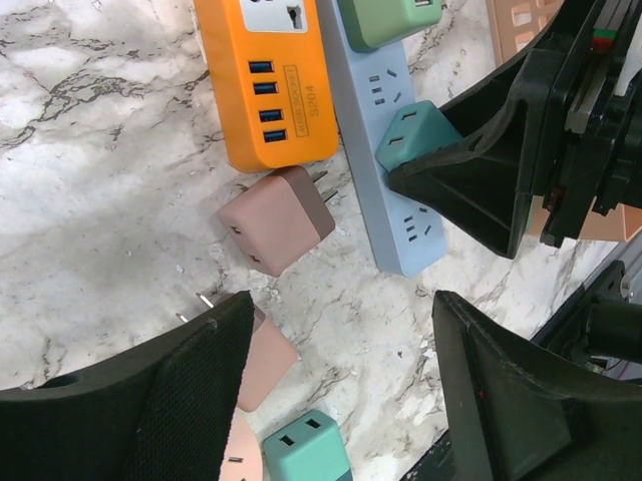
With the teal plug near (420,132) as the fixed target, is the green plug near (379,20) moved down or up in the image?
a. up
b. down
b
Relative to the orange power strip near (261,35), tell me if the teal plug near (420,132) is right or left in the image.
a. right
b. left
a
Moving the green plug near (379,20) horizontally to reach the orange power strip near (261,35): right or left?
a. right
b. left
b
To get to the orange power strip near (261,35), what vertical direction in the photo does the teal plug near (420,132) need to move in?
a. down
b. up
b
With respect to the green plug near (379,20), what is the relative position of the blue power strip near (370,77) along the camera's left/right, up/down and forward/back axes? (in centimeters)
Left by 0.4 centimeters, down by 1.4 centimeters, forward by 3.4 centimeters
